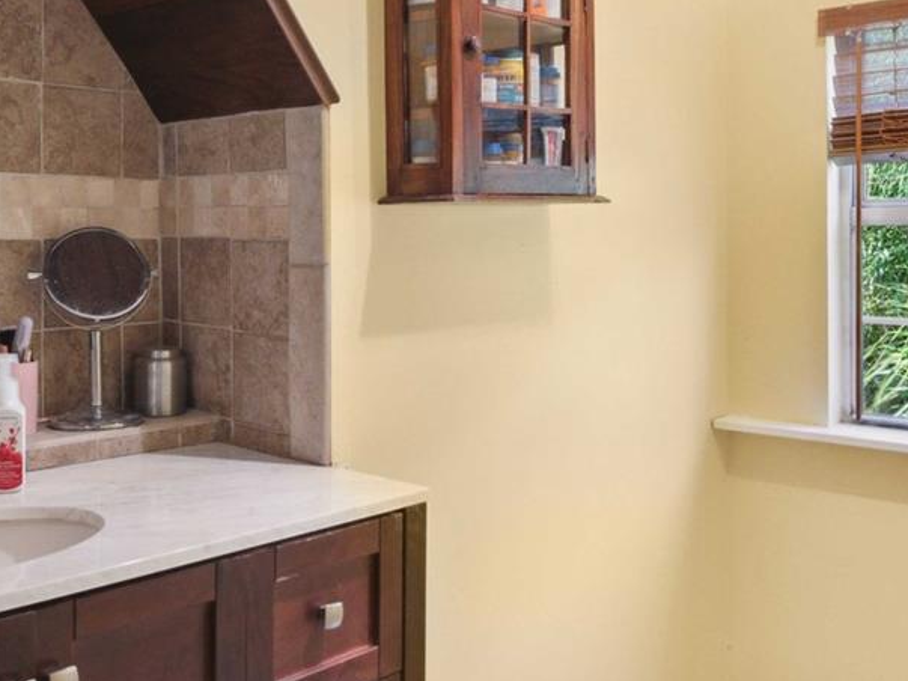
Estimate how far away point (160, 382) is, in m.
2.098
